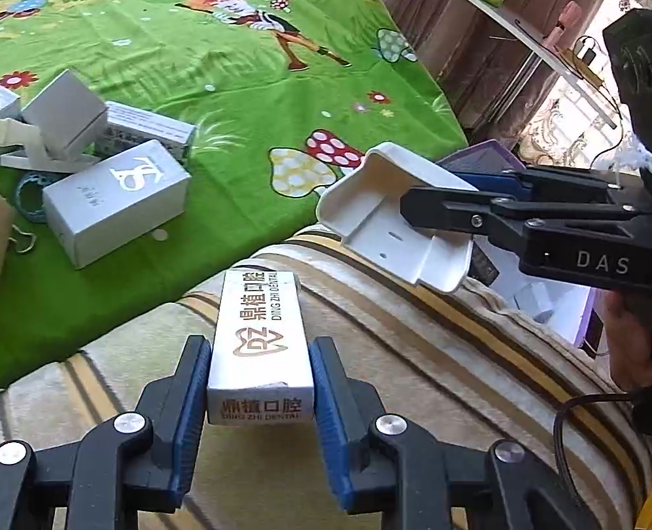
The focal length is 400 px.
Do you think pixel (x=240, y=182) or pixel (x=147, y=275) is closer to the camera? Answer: pixel (x=147, y=275)
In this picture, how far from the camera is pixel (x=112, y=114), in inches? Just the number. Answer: 9.4
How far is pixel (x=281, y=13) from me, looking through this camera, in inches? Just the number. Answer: 20.6
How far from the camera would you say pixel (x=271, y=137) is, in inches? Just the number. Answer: 13.3
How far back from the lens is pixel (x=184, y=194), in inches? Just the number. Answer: 9.6
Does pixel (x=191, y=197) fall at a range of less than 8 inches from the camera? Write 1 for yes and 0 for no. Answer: 0
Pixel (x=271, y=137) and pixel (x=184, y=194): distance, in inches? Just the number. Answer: 4.9
